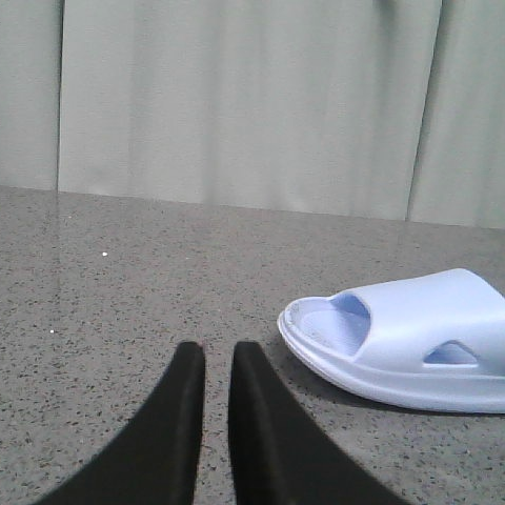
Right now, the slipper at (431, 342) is 20.1 centimeters from the gripper tips.
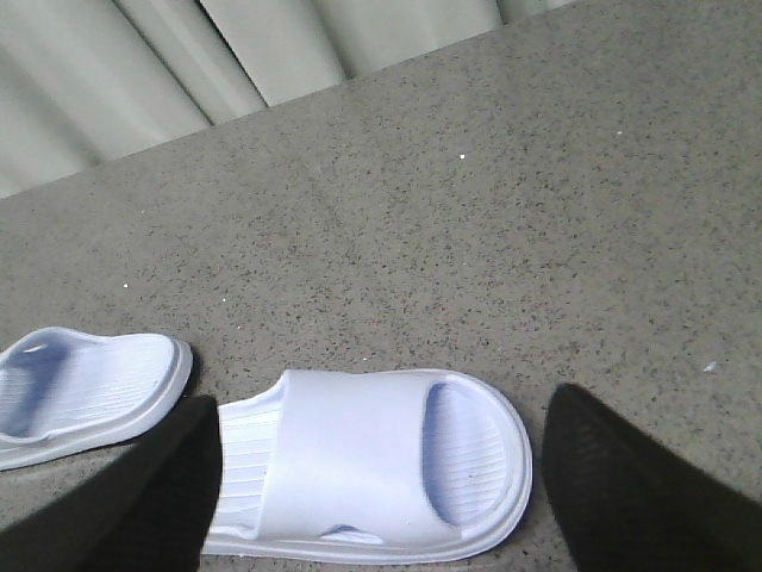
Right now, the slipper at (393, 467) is 16.8 centimeters from the gripper tips.
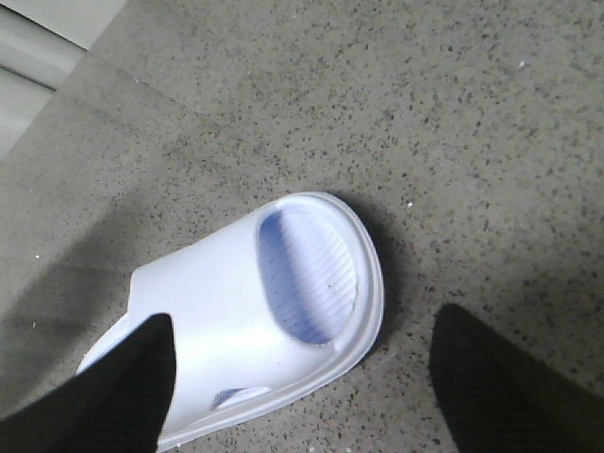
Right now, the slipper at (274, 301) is 8.9 centimeters from the gripper tips.
